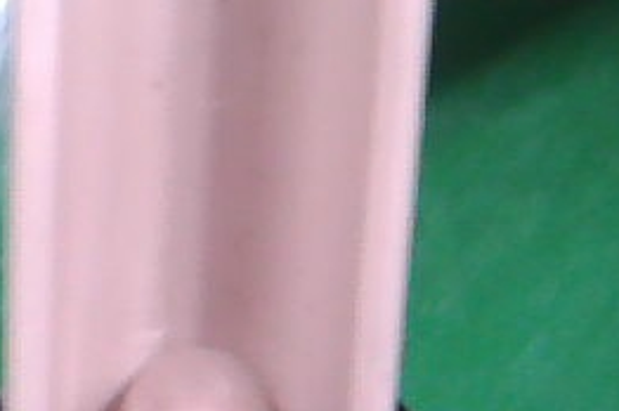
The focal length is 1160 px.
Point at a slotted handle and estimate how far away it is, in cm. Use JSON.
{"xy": [204, 251], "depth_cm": 11.1}
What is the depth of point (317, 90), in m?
0.102
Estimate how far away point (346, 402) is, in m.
0.095
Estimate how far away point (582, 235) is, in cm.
18.9
